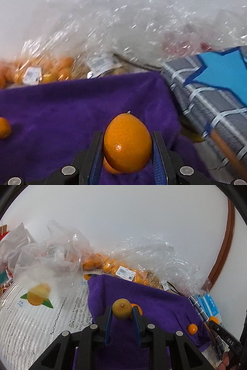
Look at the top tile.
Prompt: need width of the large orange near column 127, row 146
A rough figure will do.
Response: ~3 cm

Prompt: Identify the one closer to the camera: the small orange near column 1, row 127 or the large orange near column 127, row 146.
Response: the large orange

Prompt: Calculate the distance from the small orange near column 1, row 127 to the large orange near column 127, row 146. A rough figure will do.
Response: ~22 cm

